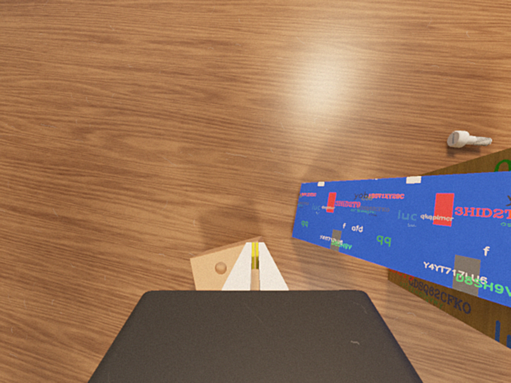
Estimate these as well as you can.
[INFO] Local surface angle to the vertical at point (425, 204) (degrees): 35°
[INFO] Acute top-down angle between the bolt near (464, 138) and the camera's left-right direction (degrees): 9°
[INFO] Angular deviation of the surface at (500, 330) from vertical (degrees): 0°
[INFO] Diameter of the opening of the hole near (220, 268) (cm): 1.0 centimetres
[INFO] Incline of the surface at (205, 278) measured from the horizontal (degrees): 0°
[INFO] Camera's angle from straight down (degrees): 10°
